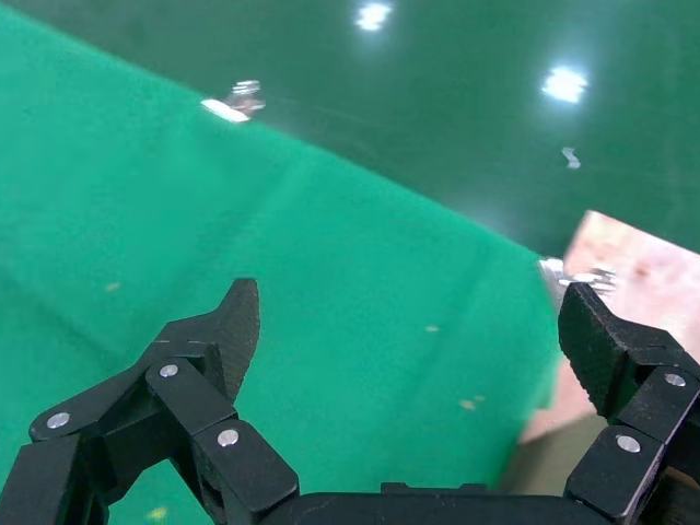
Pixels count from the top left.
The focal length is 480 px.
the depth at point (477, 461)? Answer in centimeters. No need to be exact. 43 cm.
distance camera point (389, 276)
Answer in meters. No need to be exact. Approximately 0.51 m.
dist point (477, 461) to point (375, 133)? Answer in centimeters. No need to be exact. It comes to 38 cm.
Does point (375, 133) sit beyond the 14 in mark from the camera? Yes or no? Yes
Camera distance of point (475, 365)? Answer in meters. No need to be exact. The camera is 0.46 m from point (475, 365).
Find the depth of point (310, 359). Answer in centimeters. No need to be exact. About 50 cm.
